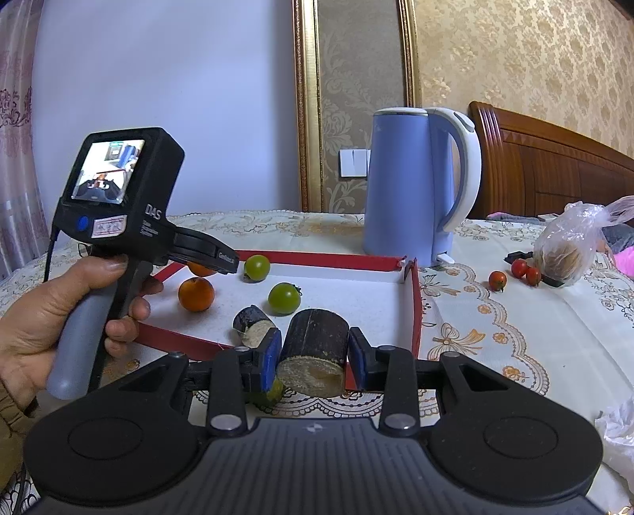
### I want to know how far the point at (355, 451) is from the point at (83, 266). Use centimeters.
About 17.7 centimeters apart.

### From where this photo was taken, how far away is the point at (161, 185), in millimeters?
About 162 millimeters.

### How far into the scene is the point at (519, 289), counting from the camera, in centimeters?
34.1 centimeters.

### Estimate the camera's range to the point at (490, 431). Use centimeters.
4.7 centimeters.

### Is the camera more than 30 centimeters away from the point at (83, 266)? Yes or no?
No.

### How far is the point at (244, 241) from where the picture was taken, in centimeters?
Roughly 54.8 centimeters from the viewpoint.

